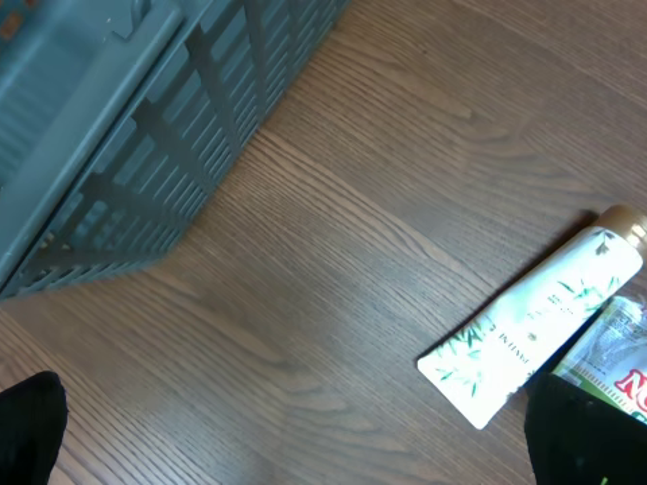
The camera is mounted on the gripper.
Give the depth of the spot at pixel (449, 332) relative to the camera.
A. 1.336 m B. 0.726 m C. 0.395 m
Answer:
C. 0.395 m
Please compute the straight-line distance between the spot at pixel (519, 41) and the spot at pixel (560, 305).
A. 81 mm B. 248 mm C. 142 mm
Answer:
B. 248 mm
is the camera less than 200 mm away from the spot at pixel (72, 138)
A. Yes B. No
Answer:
A. Yes
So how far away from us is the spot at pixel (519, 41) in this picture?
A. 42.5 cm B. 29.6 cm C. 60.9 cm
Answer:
A. 42.5 cm
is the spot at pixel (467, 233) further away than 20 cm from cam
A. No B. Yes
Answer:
B. Yes
